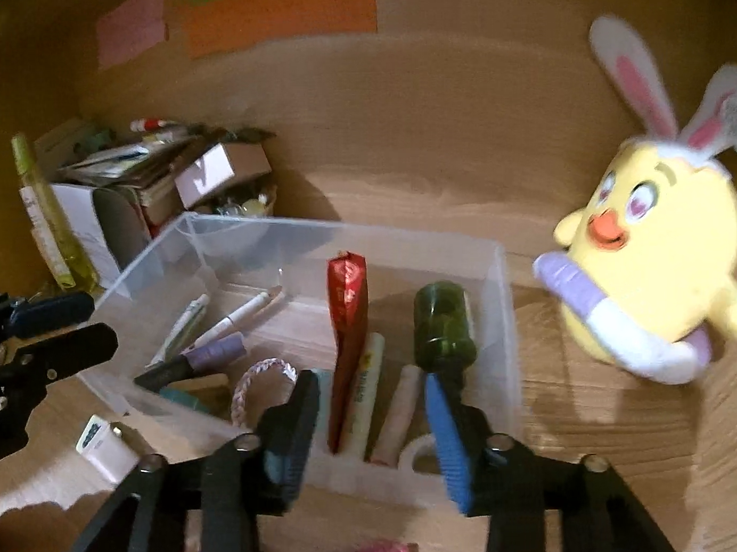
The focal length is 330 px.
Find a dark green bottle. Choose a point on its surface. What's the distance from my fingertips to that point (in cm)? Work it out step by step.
Where the fingertips would meet: pixel (373, 390), depth ≈ 12.9 cm
Dark green bottle: pixel (445, 346), depth ≈ 19.8 cm
Forward = object depth − fingertip depth = 19.8 − 12.9 = 6.9 cm
Right of the fingertips ≈ 4.5 cm
Down from the fingertips ≈ -0.8 cm
Straight-line distance = √(forward² + right² + down²) = √(6.9² + 4.5² + (-0.8)²) = 8.3 cm
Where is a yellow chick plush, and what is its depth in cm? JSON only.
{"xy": [647, 267], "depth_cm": 14.6}
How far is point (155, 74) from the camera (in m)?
0.258
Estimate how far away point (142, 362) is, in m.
0.208
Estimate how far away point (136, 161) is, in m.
0.223
